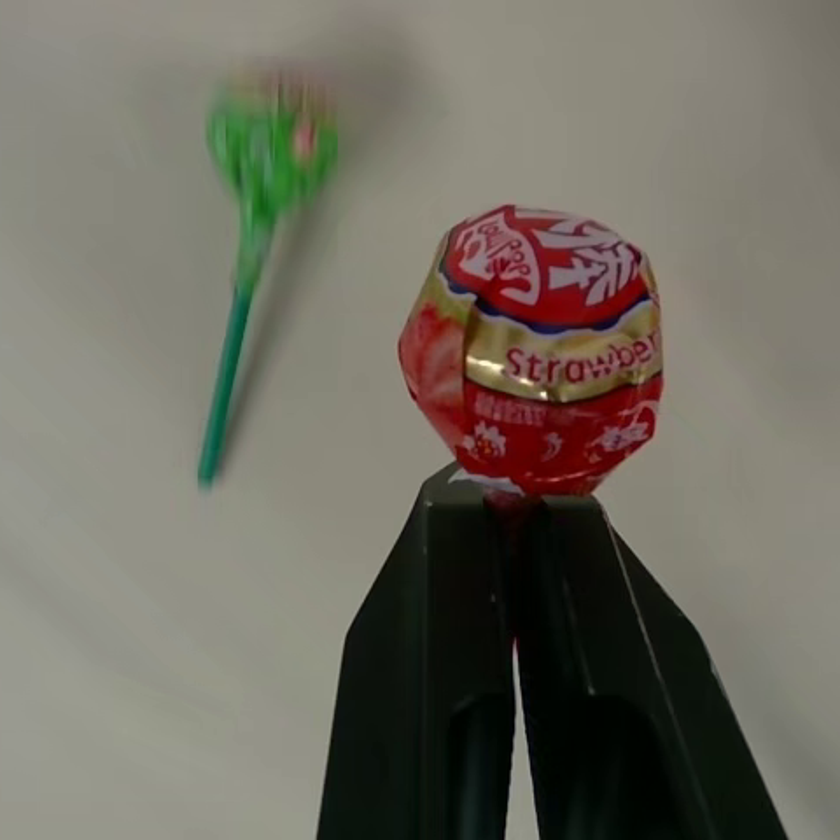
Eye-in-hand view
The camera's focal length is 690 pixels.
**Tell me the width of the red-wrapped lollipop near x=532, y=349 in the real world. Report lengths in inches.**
roughly 1.1 in

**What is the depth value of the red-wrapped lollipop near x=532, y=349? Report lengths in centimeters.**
roughly 7.0 cm

